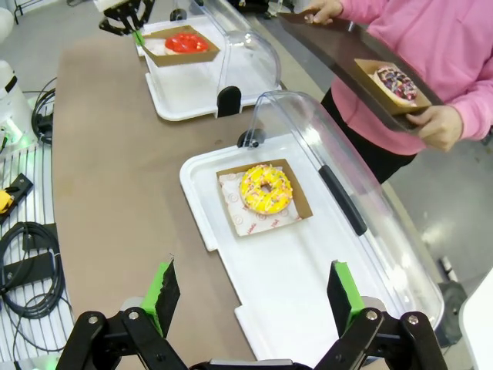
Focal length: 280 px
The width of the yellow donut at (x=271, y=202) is 9 centimetres.
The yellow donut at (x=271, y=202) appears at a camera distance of 48 centimetres.
